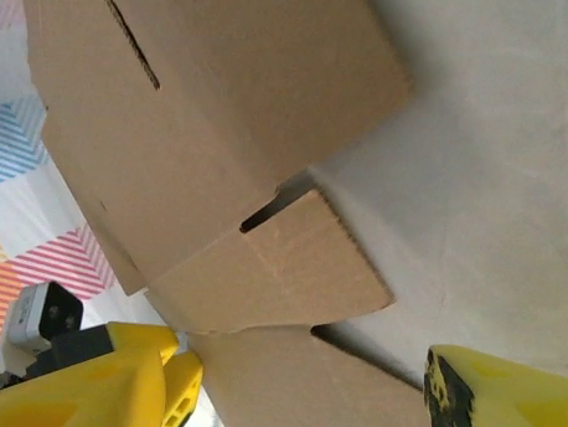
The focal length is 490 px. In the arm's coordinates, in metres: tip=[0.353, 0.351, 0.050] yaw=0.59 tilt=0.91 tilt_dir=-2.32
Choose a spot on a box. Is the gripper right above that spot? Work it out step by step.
Box: pixel (210, 47)
Spot straight below the gripper: (415, 281)
Gap right in the image ≈ -0.071 m
Gap up in the image ≈ 0.036 m
Image right, in the arm's axes = (cos(yaw), sin(yaw)) = (cos(0.59), sin(0.59)) = (0.831, 0.556)
Image up, in the arm's axes = (-sin(yaw), cos(yaw)) = (-0.556, 0.831)
Move = gap right × image right + gap up × image up = -0.071 × (0.831, 0.556) + 0.036 × (-0.556, 0.831) = (-0.079, -0.010) m
Target = tip + move = (0.353, 0.351) + (-0.079, -0.010) = (0.274, 0.341) m
Distance to move = √((-0.079)² + (-0.010)²) = 0.080 m
Lined up (within 0.02 m)? 0.080 ≥ 0.02, so no
